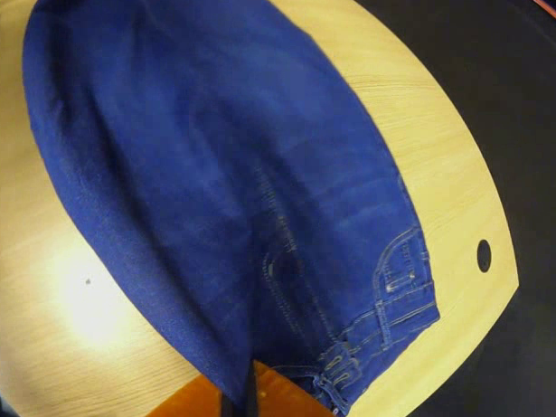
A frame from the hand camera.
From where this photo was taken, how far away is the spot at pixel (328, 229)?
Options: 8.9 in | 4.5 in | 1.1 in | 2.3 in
8.9 in
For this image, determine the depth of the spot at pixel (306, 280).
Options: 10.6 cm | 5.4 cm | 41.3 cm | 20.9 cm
20.9 cm
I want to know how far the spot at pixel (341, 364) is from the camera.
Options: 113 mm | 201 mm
201 mm
